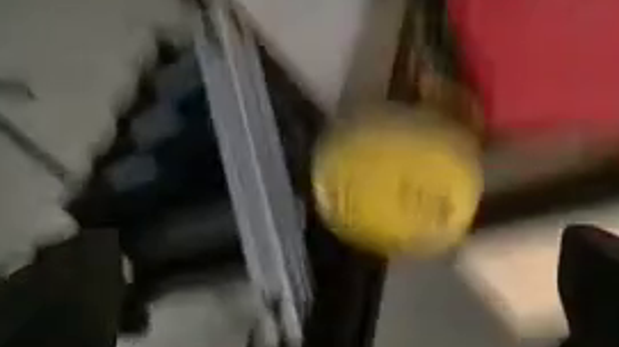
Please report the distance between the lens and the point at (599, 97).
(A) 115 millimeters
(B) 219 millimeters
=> B
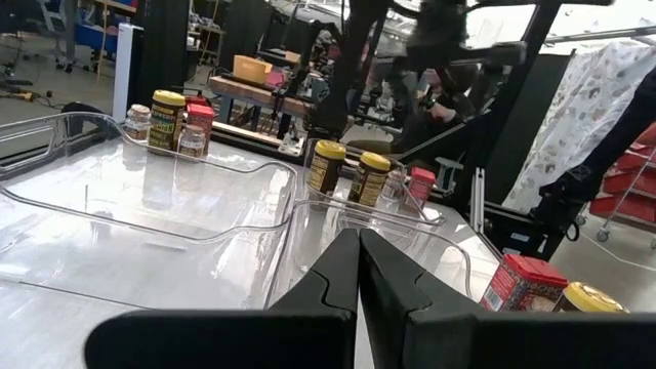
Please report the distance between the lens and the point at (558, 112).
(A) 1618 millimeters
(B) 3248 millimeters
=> B
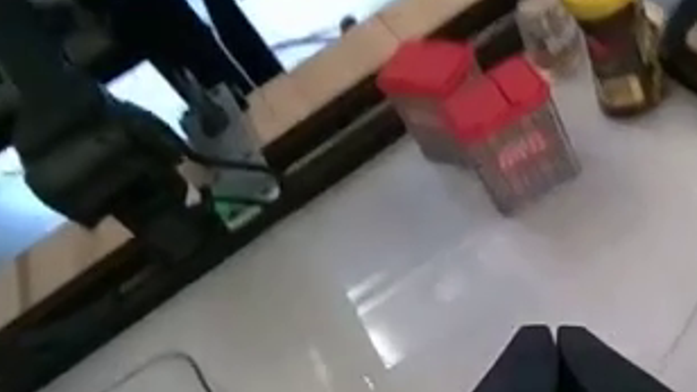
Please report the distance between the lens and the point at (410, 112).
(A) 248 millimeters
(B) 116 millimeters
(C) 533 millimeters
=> C
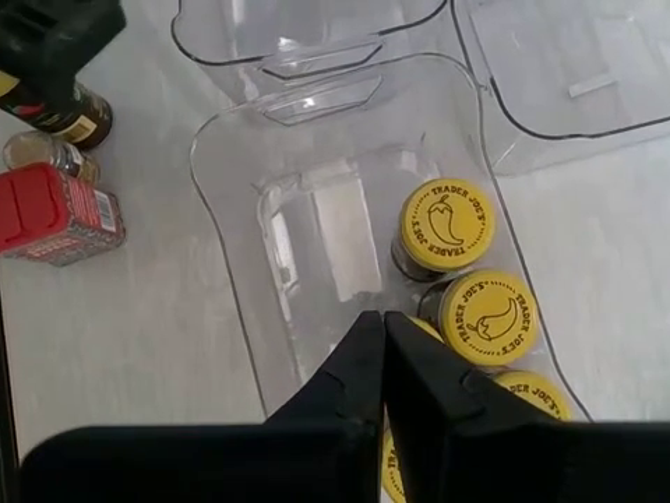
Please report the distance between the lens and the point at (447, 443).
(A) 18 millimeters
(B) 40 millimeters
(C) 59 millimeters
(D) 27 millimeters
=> C
